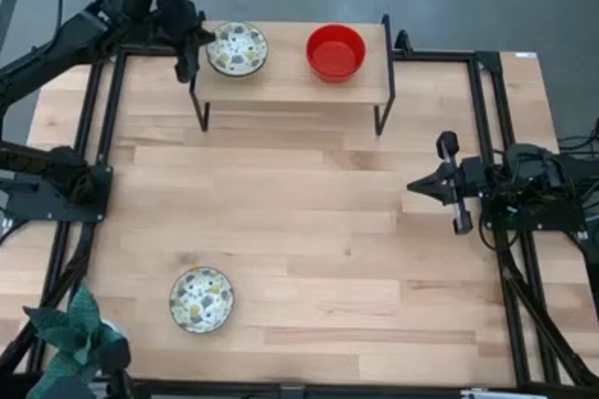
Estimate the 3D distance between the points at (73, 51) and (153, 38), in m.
0.147
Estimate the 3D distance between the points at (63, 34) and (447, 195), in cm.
69.2
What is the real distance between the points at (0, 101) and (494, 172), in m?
0.801
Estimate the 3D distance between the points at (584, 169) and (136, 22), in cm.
82.6
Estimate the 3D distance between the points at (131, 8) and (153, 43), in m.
0.081
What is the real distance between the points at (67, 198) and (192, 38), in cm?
40.2
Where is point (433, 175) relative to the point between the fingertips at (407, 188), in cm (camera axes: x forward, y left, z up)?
-1.1, -4.5, 2.4
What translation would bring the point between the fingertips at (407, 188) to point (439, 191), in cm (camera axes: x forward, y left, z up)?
-2.4, -5.2, -0.3
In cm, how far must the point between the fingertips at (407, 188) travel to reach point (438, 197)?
6.0
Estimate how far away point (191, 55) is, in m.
0.862
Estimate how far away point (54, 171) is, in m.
0.886
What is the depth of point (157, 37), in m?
0.853
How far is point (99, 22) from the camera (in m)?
0.767
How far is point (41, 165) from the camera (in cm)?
84.6
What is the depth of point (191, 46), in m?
0.895
